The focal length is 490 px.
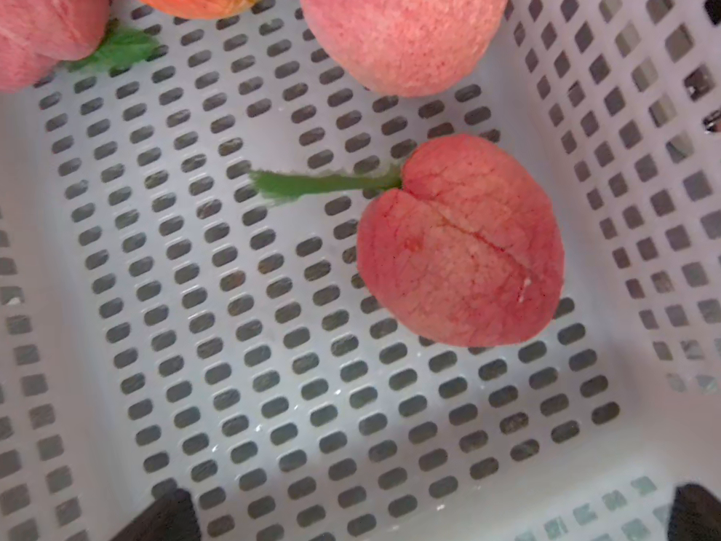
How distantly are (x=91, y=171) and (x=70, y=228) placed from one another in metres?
0.023

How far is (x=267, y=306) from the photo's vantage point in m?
0.196

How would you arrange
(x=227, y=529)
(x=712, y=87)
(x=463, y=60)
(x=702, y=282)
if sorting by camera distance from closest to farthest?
(x=712, y=87), (x=702, y=282), (x=463, y=60), (x=227, y=529)

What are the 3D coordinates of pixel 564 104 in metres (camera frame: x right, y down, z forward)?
(0.071, -0.054, 0.160)

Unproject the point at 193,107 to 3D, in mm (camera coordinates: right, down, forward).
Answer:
(-66, -63, 207)

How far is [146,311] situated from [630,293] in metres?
0.181

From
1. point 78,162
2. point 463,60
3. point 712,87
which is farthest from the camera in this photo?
point 78,162

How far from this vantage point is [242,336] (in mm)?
199

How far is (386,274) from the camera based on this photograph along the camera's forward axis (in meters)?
0.143

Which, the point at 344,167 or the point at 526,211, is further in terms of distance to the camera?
the point at 344,167

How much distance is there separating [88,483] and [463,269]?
15.2 centimetres

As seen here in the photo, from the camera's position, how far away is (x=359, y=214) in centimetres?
19.2

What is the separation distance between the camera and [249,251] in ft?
0.654

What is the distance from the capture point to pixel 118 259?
0.207 m

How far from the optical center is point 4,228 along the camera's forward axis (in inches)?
7.80

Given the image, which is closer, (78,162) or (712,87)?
(712,87)

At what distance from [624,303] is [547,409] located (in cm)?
4.6

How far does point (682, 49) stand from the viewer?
0.108 metres

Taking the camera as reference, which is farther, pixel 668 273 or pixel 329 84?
pixel 329 84

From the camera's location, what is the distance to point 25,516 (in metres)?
0.171

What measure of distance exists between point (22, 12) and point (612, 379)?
23.5cm

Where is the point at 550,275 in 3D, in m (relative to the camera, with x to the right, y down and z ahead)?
(0.056, 0.001, 0.138)

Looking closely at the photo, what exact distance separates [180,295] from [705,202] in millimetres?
182
